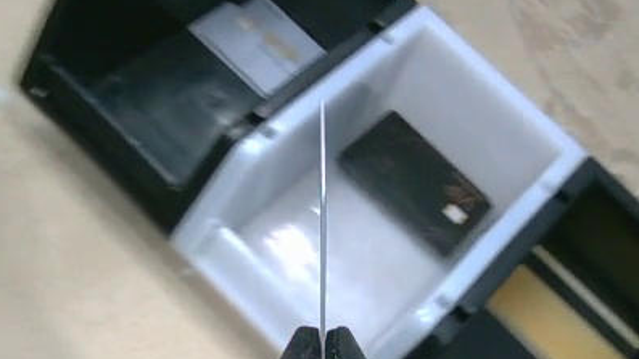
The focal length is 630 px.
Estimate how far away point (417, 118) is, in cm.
39.0
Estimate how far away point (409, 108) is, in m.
0.389
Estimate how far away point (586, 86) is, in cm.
45.7
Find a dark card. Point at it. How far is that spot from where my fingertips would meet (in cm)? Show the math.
Where the fingertips would meet: pixel (322, 339), depth ≈ 15.0 cm
Dark card: pixel (390, 160), depth ≈ 38.7 cm
Forward = object depth − fingertip depth = 38.7 − 15.0 = 23.7 cm
Right of the fingertips ≈ 3.9 cm
Down from the fingertips ≈ -8.5 cm
Total distance = √(forward² + right² + down²) = √(23.7² + 3.9² + (-8.5)²) = 25.5 cm
